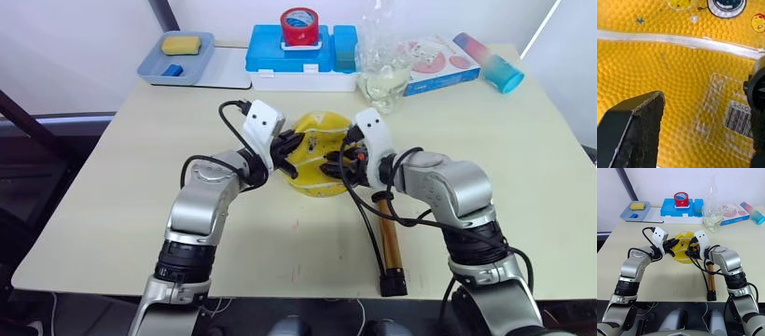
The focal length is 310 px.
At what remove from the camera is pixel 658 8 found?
0.14 metres

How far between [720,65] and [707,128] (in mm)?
29

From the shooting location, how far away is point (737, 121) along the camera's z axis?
13.0 centimetres

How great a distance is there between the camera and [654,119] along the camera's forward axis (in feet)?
0.33

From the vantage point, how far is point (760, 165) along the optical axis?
3.73 inches

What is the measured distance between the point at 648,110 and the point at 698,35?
6.3cm

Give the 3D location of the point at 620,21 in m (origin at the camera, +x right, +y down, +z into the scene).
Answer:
(-0.026, -0.027, 0.137)

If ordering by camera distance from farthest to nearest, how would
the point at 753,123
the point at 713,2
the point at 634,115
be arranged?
1. the point at 713,2
2. the point at 753,123
3. the point at 634,115

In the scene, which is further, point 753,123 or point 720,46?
point 720,46

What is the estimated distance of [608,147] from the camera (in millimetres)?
68

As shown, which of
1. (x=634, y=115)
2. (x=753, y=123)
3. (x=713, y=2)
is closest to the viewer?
(x=634, y=115)

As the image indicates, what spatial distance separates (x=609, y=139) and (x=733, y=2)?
8.6cm

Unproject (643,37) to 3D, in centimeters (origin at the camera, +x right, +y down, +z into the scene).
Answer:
(-1.6, -2.1, 14.2)

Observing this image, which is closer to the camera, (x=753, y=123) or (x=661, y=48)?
(x=753, y=123)

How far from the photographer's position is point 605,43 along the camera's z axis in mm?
141

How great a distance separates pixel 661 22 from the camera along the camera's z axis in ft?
0.46

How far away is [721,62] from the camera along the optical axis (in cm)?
14.0

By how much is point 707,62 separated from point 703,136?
1.34 inches

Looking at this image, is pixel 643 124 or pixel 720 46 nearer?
pixel 643 124

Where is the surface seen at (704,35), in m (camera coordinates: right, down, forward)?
(0.011, -0.022, 0.141)

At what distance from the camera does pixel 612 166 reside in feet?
0.21
